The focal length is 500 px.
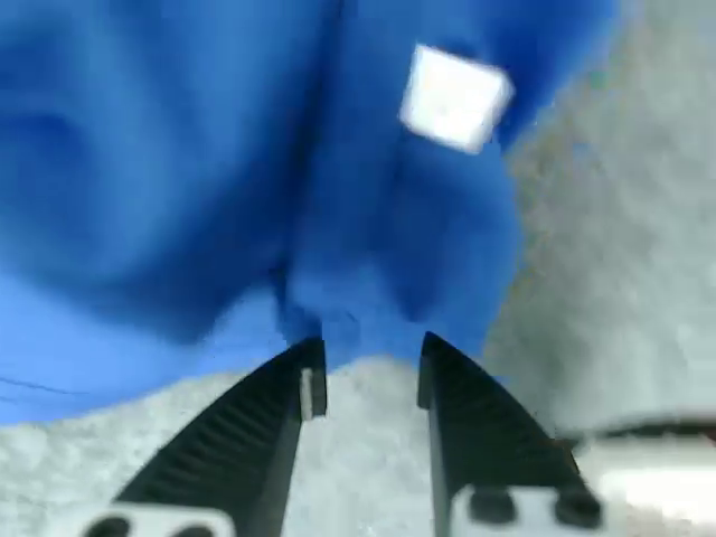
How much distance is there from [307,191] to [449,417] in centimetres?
6.7

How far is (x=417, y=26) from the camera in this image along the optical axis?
0.119m

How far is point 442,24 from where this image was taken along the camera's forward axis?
0.120 m

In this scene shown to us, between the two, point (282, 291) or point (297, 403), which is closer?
point (297, 403)

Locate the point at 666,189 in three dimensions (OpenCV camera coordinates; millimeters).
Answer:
(89, -23, 146)

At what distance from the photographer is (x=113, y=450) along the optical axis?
0.176 metres

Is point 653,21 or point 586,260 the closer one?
point 653,21

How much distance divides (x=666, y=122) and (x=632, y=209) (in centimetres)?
2.5

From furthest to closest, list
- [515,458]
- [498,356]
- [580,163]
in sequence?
[498,356] → [580,163] → [515,458]

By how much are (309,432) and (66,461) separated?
0.085m

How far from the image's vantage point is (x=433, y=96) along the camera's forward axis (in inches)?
4.79

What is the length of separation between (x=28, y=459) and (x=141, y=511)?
0.135 metres

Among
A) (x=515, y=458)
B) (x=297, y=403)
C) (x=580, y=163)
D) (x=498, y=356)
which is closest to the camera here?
(x=515, y=458)

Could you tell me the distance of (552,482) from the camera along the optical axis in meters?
0.083

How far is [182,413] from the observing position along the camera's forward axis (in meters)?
0.170

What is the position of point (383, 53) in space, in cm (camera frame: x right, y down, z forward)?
(0.6, -5.1, 12.0)

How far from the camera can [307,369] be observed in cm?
12.0

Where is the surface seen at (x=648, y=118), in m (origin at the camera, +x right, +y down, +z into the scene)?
(0.078, -0.041, 0.136)

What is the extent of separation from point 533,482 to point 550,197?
8.7 cm

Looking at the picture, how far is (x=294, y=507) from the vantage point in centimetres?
19.4

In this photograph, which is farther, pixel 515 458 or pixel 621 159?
pixel 621 159

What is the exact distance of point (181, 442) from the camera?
3.65 inches

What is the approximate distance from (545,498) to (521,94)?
9.7 centimetres
